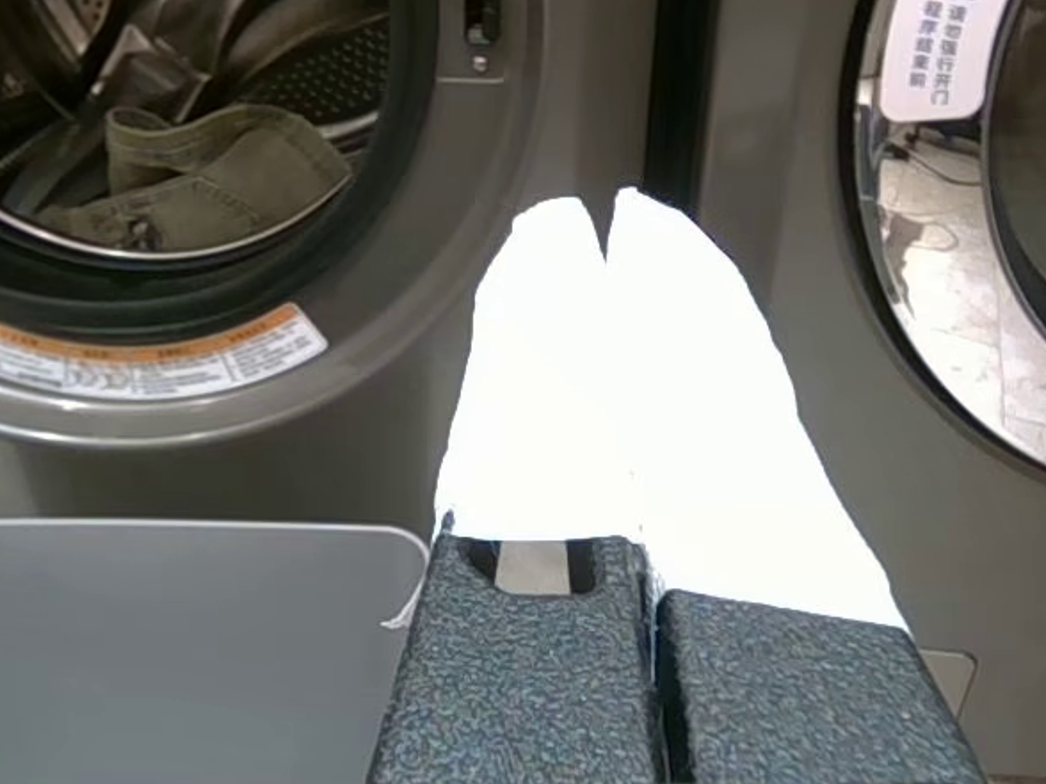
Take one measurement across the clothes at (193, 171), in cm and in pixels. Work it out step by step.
Actual span ≈ 10.0 cm
Edges: (191, 122), (197, 251)
Span in the image = √((197 - 191)² + (251 - 122)²) = 129 px
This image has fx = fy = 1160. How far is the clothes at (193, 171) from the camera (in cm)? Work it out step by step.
Depth = focal length · actual span / span in the image = 1160 · 10.0 / 129 = 89.9 cm
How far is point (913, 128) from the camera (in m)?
0.624
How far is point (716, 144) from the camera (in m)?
0.671
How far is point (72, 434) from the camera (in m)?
0.783
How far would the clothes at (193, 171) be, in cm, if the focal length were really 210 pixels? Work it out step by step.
Depth = focal length · actual span / span in the image = 210 · 10.0 / 129 = 16.3 cm
